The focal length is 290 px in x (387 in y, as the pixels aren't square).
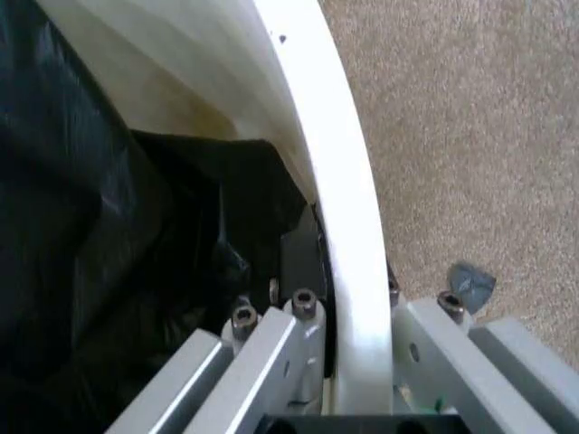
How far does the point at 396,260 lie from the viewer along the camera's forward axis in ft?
1.088

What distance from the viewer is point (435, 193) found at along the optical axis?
0.326 m

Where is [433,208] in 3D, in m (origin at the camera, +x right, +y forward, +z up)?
(0.161, 0.326, 0.007)

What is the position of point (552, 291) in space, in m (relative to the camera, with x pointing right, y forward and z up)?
(0.274, 0.304, -0.059)

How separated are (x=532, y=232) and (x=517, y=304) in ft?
0.194

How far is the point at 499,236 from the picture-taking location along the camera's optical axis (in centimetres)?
31.4

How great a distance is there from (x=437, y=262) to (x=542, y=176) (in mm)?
126

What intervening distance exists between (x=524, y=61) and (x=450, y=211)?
5.57 inches

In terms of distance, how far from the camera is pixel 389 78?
338mm

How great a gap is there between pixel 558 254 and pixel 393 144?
0.616ft

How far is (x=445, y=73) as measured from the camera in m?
0.327

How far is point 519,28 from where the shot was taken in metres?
0.315

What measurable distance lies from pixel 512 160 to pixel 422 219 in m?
0.104

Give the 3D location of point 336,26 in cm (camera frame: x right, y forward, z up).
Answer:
(5.6, 35.1, 17.1)

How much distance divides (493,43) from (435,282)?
0.673 ft

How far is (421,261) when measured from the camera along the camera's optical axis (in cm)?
32.7

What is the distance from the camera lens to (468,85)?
323 millimetres

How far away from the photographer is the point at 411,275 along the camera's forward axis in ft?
1.076
